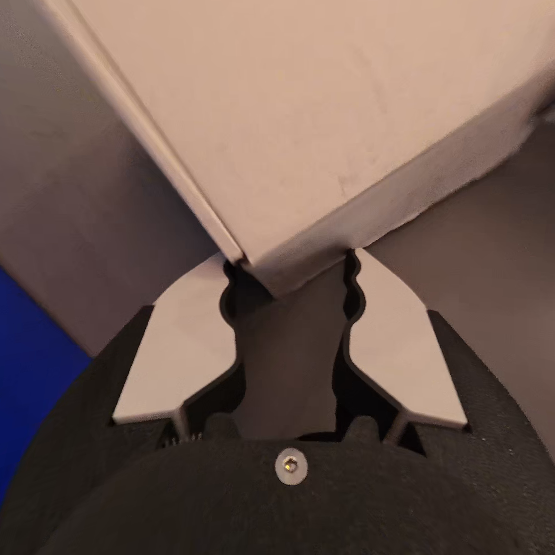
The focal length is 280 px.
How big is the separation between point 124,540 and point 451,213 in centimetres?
17.4

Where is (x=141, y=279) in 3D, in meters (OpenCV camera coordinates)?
(-0.072, 0.000, 0.155)

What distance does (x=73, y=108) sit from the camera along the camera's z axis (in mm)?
155

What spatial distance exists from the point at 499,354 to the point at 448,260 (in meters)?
0.058

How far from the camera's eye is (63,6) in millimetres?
82

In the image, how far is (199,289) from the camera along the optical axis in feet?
0.330

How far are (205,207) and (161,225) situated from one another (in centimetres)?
7.2

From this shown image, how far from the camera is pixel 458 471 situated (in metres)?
0.051

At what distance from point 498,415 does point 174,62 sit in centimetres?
12.8

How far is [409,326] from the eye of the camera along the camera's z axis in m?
0.083

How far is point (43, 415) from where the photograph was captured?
0.353ft

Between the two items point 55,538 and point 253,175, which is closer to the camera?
point 55,538

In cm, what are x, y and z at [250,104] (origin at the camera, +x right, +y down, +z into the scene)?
(-0.8, -5.6, 8.9)

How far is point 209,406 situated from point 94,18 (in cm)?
11.4

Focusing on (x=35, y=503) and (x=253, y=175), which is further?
(x=253, y=175)

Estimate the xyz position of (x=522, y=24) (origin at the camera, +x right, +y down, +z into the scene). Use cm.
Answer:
(8.4, -8.7, 8.8)

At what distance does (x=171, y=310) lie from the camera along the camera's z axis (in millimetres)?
91

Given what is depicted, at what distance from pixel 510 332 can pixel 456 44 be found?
140mm

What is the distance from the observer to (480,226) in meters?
0.146

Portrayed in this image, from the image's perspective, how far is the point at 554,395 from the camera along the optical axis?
0.145 metres

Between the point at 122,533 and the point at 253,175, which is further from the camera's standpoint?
the point at 253,175
